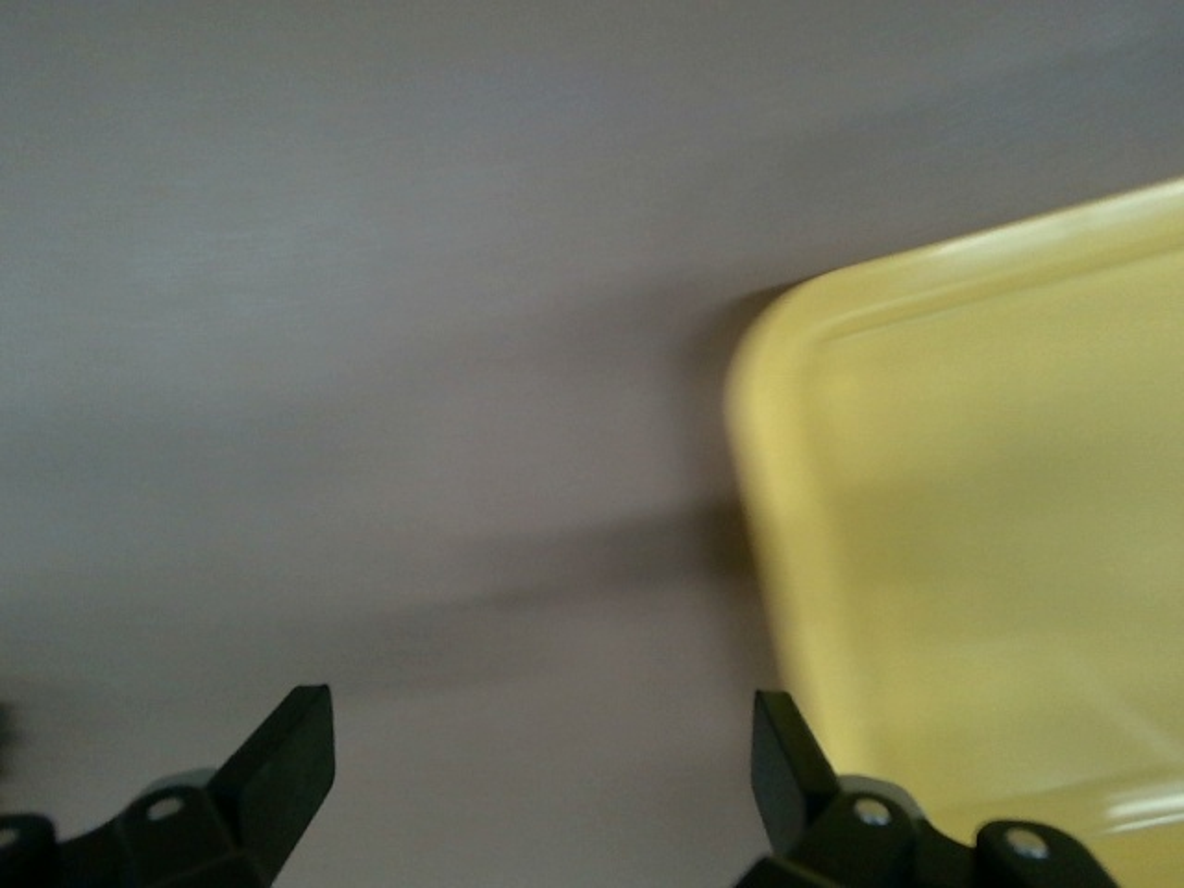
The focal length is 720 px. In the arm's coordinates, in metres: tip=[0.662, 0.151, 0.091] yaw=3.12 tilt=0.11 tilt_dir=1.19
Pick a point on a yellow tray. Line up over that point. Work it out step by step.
Yellow tray: pixel (955, 415)
Going straight down, the gripper lands at: (573, 558)
Gap right in the image ≈ 0.130 m
Gap up in the image ≈ 0.050 m
Image right, in the arm's axes = (cos(yaw), sin(yaw)) = (cos(3.12), sin(3.12)) = (-1.000, 0.022)
Image up, in the arm's axes = (-sin(yaw), cos(yaw)) = (-0.022, -1.000)
Move = gap right · image right + gap up · image up = 0.130 · (-1.000, 0.022) + 0.050 · (-0.022, -1.000) = (-0.131, -0.047) m
New position = tip + move = (0.662, 0.151) + (-0.131, -0.047) = (0.531, 0.104) m
Distance to move = √((-0.131)² + (-0.047)²) = 0.139 m
Lined up before the move (within 0.02 m)? 0.139 ≥ 0.02, so no
